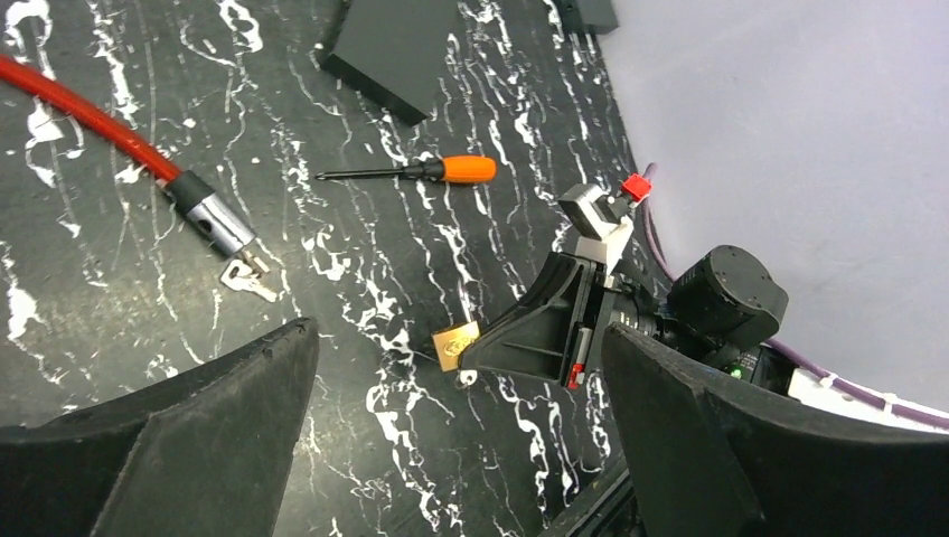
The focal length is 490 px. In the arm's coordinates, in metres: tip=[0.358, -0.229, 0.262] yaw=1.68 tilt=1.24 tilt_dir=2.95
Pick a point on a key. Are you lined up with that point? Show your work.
Key: at (249, 278)
Where the gripper would land if lowered straight down: (228, 366)
Gap right in the picture ≈ 0.005 m
Gap up in the picture ≈ 0.063 m
Picture right, in the arm's axes = (cos(yaw), sin(yaw)) = (cos(1.68), sin(1.68)) = (-0.109, 0.994)
Picture up, in the arm's axes = (-sin(yaw), cos(yaw)) = (-0.994, -0.109)
Move = gap right × picture right + gap up × picture up = 0.005 × (-0.109, 0.994) + 0.063 × (-0.994, -0.109) = (-0.063, -0.002) m
Goal = tip + move = (0.358, -0.229) + (-0.063, -0.002) = (0.295, -0.231) m
Length of the move = √((-0.063)² + (-0.002)²) = 0.063 m
Lined up (within 0.02 m)? 0.063 ≥ 0.02, so no
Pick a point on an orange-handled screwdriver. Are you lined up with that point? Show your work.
Orange-handled screwdriver: at (447, 169)
Where the gripper would land if lowered straight down: (228, 366)
Gap right in the picture ≈ 0.166 m
Gap up in the picture ≈ 0.190 m
Picture right, in the arm's axes = (cos(yaw), sin(yaw)) = (cos(1.68), sin(1.68)) = (-0.109, 0.994)
Picture up, in the arm's axes = (-sin(yaw), cos(yaw)) = (-0.994, -0.109)
Move = gap right × picture right + gap up × picture up = 0.166 × (-0.109, 0.994) + 0.190 × (-0.994, -0.109) = (-0.207, 0.144) m
Goal = tip + move = (0.358, -0.229) + (-0.207, 0.144) = (0.151, -0.085) m
Length of the move = √((-0.207)² + 0.144²) = 0.252 m
Lined up (within 0.02 m)? 0.252 ≥ 0.02, so no
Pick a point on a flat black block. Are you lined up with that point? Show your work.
Flat black block: at (393, 50)
Where the gripper would land if lowered straight down: (228, 366)
Gap right in the picture ≈ 0.096 m
Gap up in the picture ≈ 0.282 m
Picture right, in the arm's axes = (cos(yaw), sin(yaw)) = (cos(1.68), sin(1.68)) = (-0.109, 0.994)
Picture up, in the arm's axes = (-sin(yaw), cos(yaw)) = (-0.994, -0.109)
Move = gap right × picture right + gap up × picture up = 0.096 × (-0.109, 0.994) + 0.282 × (-0.994, -0.109) = (-0.291, 0.065) m
Goal = tip + move = (0.358, -0.229) + (-0.291, 0.065) = (0.067, -0.164) m
Length of the move = √((-0.291)² + 0.065²) = 0.298 m
Lined up (within 0.02 m)? 0.298 ≥ 0.02, so no
